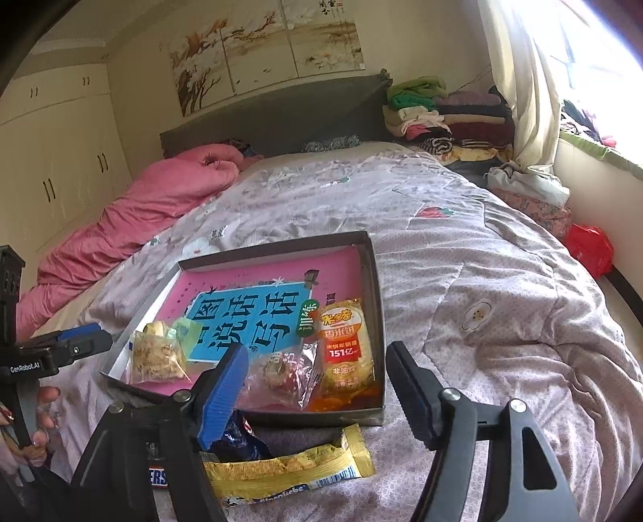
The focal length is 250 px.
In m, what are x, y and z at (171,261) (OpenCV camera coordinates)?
(-0.285, -0.037, 0.417)

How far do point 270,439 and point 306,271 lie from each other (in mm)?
203

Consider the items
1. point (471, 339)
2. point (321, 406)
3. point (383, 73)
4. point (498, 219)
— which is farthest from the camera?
point (383, 73)

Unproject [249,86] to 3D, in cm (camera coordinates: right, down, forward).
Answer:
(-62.8, -177.2, 166.6)

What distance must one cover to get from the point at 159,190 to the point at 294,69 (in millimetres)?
1844

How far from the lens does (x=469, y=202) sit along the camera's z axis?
0.418m

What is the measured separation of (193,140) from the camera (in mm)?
1828

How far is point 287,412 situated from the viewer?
0.137 meters

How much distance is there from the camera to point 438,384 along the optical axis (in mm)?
76

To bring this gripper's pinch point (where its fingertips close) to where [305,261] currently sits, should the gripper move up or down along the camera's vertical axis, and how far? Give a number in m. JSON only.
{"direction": "up", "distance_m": 0.061}

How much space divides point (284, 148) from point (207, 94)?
41.69 inches

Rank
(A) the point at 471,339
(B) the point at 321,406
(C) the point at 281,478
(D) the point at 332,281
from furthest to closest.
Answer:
(D) the point at 332,281
(A) the point at 471,339
(B) the point at 321,406
(C) the point at 281,478

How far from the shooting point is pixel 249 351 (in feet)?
0.723

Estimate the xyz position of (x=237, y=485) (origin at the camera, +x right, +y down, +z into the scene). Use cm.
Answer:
(-4.9, 12.3, 10.4)

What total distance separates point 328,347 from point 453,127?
173.0 centimetres

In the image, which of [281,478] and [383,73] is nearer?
[281,478]

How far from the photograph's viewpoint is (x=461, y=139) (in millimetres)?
1231

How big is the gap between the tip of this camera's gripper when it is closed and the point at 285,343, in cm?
10.0

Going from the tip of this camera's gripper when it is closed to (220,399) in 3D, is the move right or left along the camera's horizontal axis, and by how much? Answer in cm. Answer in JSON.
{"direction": "left", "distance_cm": 3.6}

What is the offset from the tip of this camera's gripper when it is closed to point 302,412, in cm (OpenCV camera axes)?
(-1.1, 4.4, 0.6)

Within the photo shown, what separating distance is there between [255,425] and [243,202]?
612 mm

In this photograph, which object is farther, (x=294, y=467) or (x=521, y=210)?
(x=521, y=210)

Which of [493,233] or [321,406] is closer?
[321,406]

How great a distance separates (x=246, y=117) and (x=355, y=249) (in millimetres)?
2092

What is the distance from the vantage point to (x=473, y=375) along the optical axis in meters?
0.169

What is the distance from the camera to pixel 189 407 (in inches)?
2.56

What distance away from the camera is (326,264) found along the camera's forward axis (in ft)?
1.000
